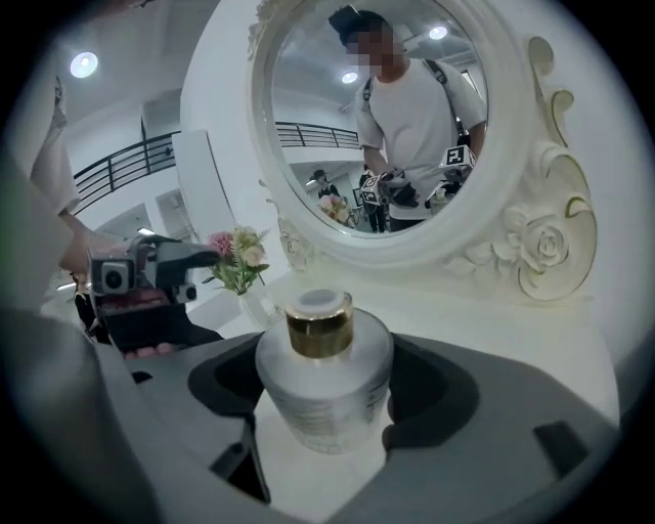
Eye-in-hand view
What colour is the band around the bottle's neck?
Gold.
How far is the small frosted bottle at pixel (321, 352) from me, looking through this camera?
Estimated at 5.9 cm.
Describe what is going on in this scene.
A gripper is positioned around a bottle on a white dressing table, in front of an ornate round mirror. The mirror reflects a person in a white T-shirt and dark cap holding handheld devices with black-and-white markers. A small bunch of flowers stands nearby, and a balcony railing is visible in the background.
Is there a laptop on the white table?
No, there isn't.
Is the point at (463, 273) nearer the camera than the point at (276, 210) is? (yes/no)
Yes
